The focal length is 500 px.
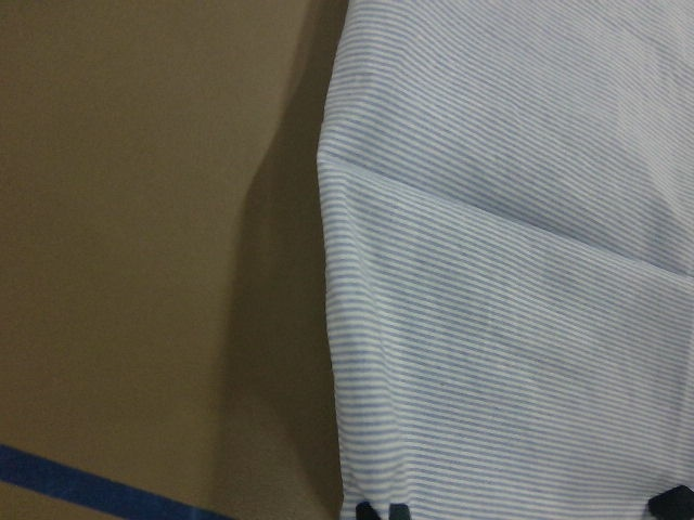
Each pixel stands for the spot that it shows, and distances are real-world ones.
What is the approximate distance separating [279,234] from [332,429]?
0.07m

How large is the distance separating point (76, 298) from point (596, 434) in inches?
8.50

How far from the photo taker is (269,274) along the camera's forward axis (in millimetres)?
179

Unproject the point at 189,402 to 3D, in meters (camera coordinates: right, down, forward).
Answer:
(-0.052, 0.046, 0.166)

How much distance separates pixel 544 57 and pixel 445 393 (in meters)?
0.15

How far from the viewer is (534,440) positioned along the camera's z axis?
0.21m

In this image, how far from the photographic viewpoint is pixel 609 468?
22.5cm

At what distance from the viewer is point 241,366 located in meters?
0.17

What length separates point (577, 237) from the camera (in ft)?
0.75

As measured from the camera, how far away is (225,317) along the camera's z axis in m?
0.17

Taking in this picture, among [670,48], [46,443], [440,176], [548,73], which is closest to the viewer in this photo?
[46,443]

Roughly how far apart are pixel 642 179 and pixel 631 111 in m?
0.03

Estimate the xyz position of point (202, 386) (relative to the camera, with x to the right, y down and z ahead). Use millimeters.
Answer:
(-48, 41, 167)

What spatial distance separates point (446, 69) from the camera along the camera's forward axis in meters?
0.20

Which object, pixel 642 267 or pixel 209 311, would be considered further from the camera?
pixel 642 267

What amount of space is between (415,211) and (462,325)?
0.160 ft

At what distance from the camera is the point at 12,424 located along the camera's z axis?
5.78 inches

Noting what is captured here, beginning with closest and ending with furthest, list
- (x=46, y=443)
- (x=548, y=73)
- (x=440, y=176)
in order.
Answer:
(x=46, y=443) → (x=440, y=176) → (x=548, y=73)

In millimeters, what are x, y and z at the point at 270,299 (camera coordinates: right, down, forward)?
(-27, 13, 178)

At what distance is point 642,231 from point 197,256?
206mm

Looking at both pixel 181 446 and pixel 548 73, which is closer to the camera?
pixel 181 446

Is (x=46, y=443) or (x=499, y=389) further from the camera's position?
(x=499, y=389)

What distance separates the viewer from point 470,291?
0.20 meters
